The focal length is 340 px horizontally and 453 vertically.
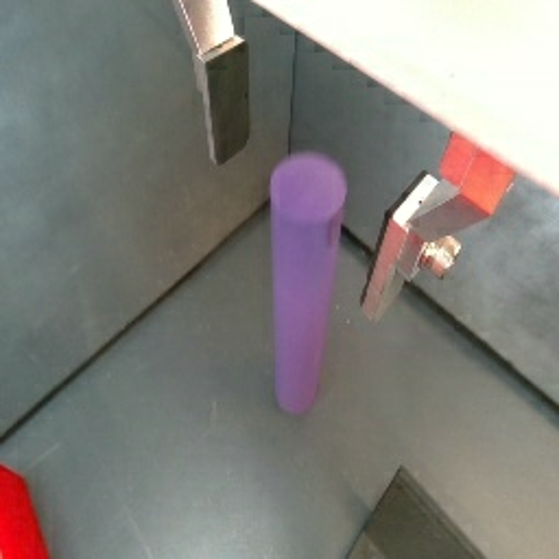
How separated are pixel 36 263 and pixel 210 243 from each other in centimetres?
13.6

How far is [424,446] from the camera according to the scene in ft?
0.792

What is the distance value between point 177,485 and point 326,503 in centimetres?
10.0

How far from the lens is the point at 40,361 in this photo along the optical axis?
0.249 metres

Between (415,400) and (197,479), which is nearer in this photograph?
(197,479)

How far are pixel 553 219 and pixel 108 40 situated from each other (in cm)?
35.6

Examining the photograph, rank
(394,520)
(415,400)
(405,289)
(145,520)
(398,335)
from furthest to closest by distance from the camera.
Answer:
(405,289) > (398,335) > (415,400) > (145,520) > (394,520)

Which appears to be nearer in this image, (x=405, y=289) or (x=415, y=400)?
(x=415, y=400)

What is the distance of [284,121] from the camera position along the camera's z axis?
358 mm

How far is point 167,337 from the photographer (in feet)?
0.935

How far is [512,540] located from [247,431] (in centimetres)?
17.7

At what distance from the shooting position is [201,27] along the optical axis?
0.120 metres

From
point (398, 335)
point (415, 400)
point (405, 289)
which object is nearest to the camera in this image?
point (415, 400)

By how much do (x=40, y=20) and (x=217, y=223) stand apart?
6.77 inches

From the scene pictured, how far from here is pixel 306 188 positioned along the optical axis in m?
0.145

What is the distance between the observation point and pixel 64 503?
0.740ft

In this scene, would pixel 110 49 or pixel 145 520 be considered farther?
pixel 110 49

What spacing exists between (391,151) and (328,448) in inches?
7.77

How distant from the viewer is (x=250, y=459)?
23.8 centimetres

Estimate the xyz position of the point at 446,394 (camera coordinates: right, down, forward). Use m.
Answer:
(0.133, 0.064, 0.260)

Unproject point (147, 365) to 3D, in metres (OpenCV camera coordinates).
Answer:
(-0.100, 0.050, 0.273)

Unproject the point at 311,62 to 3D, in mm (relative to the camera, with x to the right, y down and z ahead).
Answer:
(38, -164, 338)

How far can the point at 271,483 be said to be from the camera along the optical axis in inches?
9.10
